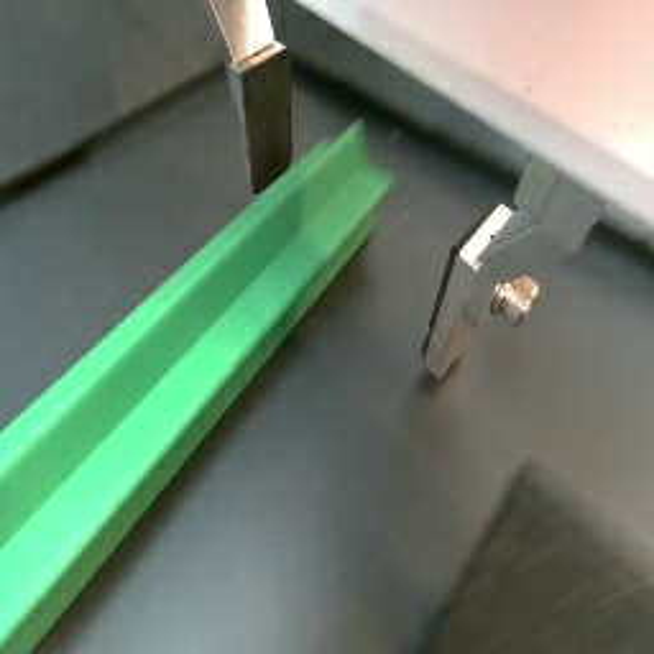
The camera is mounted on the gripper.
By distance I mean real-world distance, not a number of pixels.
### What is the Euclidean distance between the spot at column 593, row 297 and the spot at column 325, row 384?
11.0 cm

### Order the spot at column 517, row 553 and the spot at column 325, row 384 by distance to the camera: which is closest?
the spot at column 517, row 553

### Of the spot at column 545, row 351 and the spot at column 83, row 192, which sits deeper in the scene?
the spot at column 83, row 192

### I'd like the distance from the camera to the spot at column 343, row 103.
22.2 cm

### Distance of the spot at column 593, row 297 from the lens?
15.4 cm

